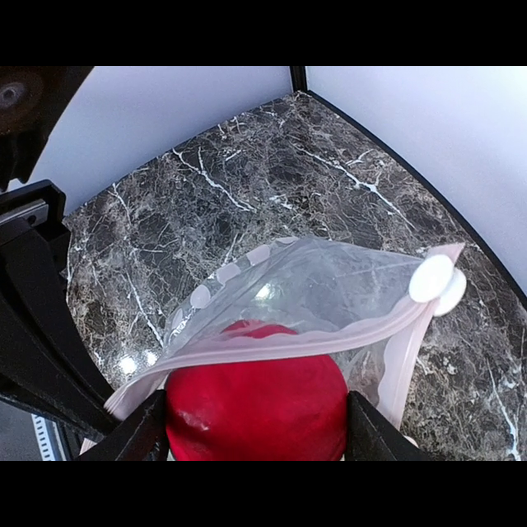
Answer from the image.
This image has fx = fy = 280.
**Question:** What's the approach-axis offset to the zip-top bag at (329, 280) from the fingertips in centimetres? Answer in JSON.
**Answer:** {"result_cm": 26.9}

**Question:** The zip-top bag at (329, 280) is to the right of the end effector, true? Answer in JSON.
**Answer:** {"result": true}

